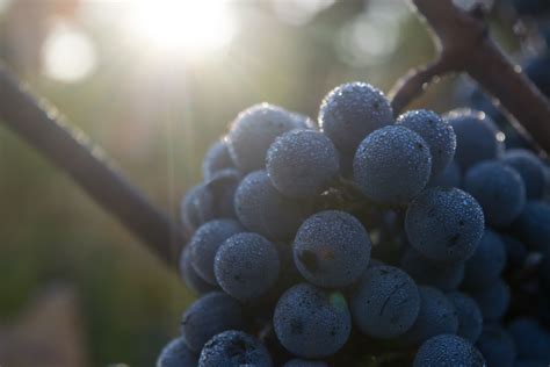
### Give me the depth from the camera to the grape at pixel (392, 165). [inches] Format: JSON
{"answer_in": 6.9}

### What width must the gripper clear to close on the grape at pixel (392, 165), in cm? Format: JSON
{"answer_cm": 1.3}

